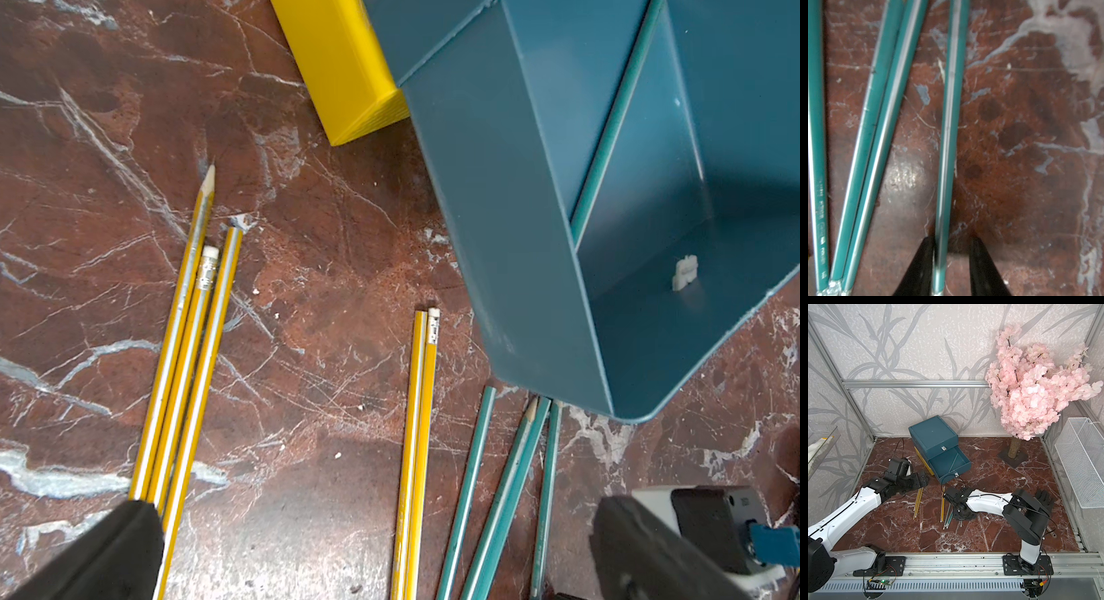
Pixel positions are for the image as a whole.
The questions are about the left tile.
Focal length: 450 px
Input: Tell me whether the stored teal pencil at x=620, y=100 sits left of the fingers. Yes or no?
Output: No.
Input: What is the remaining forward travel for the fingers to reach the stored teal pencil at x=620, y=100?
Output: Roughly 175mm.
Input: Report the stored teal pencil at x=620, y=100's offset above or below the gripper's aim line in the end effector's frame.
Output: 55mm up.
